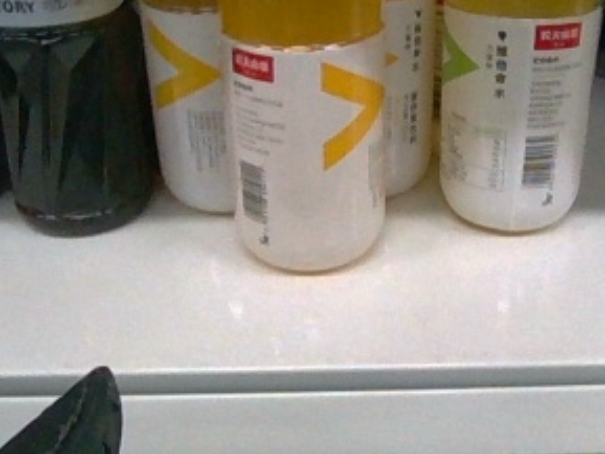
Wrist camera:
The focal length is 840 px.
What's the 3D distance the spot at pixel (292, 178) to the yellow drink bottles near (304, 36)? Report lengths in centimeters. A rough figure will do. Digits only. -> 6
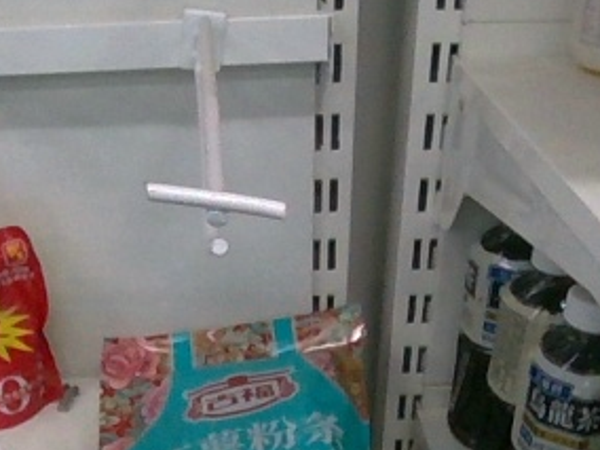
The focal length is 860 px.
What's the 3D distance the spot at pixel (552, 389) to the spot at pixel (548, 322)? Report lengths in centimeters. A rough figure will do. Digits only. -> 5
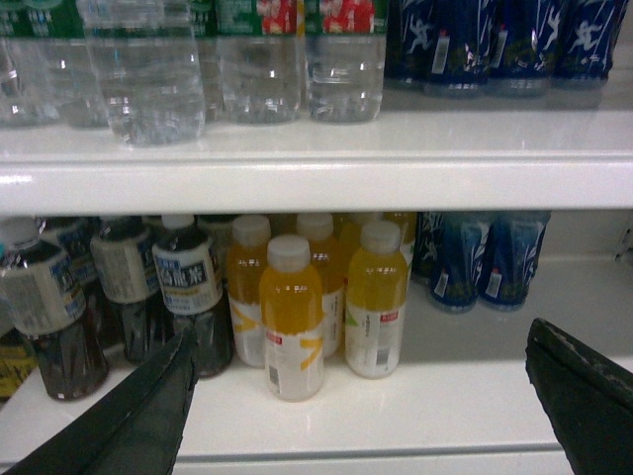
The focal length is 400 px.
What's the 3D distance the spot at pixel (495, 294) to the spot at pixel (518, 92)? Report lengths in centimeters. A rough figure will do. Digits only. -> 28
